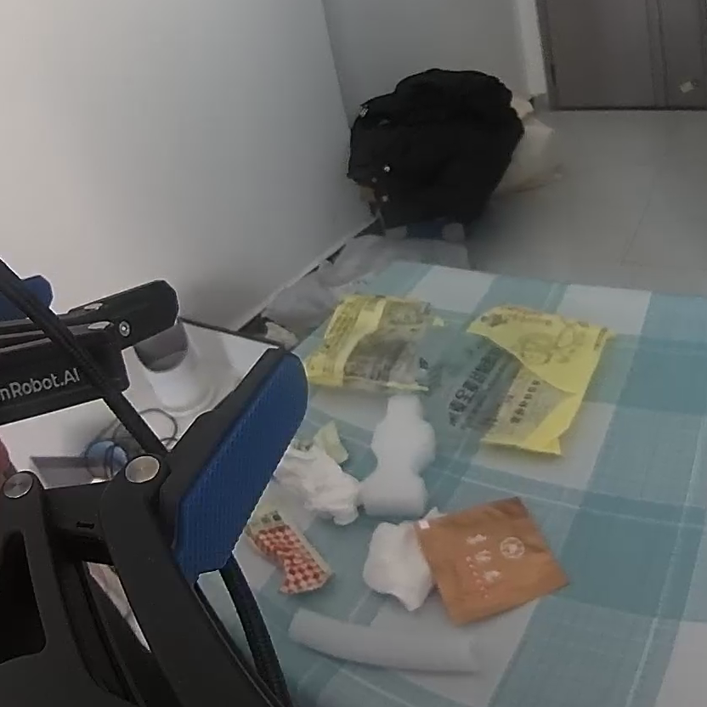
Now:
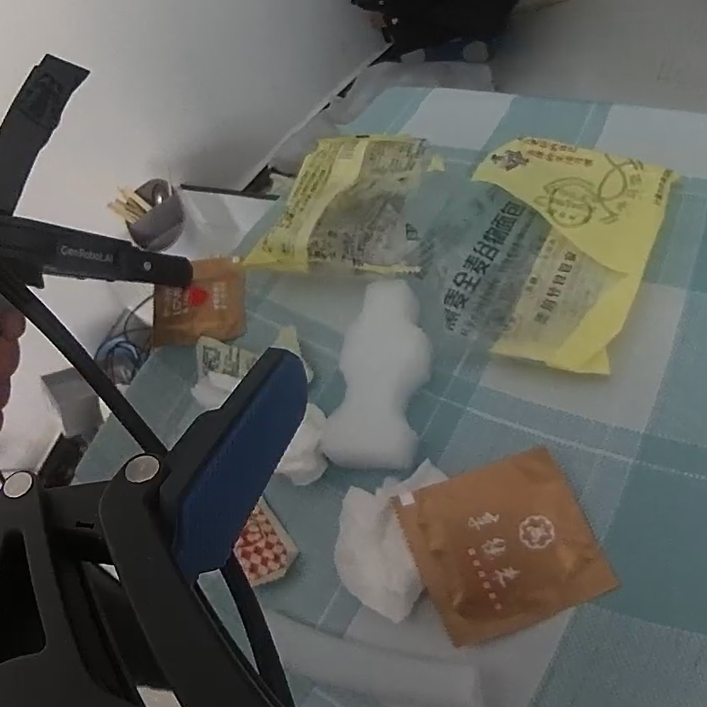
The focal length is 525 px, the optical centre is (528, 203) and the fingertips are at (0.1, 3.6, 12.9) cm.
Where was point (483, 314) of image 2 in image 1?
[476, 417]
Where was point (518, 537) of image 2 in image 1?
[500, 550]
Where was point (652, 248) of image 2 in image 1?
[591, 378]
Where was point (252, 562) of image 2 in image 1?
[296, 578]
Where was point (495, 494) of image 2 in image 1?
[484, 523]
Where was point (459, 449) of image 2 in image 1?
[458, 502]
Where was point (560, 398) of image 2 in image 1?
[528, 470]
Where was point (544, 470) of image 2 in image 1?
[517, 510]
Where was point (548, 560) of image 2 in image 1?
[520, 566]
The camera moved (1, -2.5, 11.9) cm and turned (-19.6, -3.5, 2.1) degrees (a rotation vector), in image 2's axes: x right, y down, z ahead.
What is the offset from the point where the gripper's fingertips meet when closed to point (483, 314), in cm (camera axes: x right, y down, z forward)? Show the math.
In image 1: (476, 417)
Lens distortion: too large to triangulate
Estimated depth ≈ 22.1 cm
Right of the camera = (x − centre x) × depth / focal length = (483 − 528) × 22.1 / 525 = -1.9 cm
Down from the camera = (y − centre y) × depth / focal length = (314 − 203) × 22.1 / 525 = 4.7 cm
From the fingertips = (right, down, depth) − fingertips = (-1.9, 4.7, 22.1) − (0.1, 3.6, 12.9) = (-2.0, 1.1, 9.2) cm
Between the fingers? no
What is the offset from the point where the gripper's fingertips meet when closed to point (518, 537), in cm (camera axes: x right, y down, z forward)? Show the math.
In image 1: (500, 550)
Lens distortion: too large to triangulate
Estimated depth ≈ 15.8 cm
Right of the camera ≈ -0.3 cm
Down from the camera ≈ 11.7 cm
From the fingertips = (right, down, depth) − fingertips = (-0.3, 11.7, 15.8) − (0.1, 3.6, 12.9) = (-0.4, 8.1, 2.9) cm
Between the fingers? no
